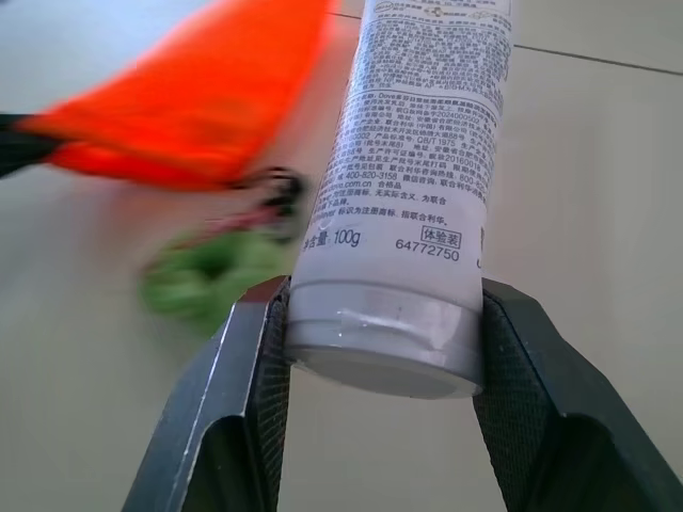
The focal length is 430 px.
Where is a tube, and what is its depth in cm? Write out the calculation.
Location: (422, 161)
Endpoints: (320, 186), (486, 201)
Span in the image = √((486 − 320)² + (201 − 186)²) = 167 px
Real span ≈ 3.6 cm
Depth = focal length × real span ÷ span in the image = 430 × 3.6 ÷ 167 = 9.3 cm
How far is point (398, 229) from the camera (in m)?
0.078
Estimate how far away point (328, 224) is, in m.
0.085
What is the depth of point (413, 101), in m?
0.095
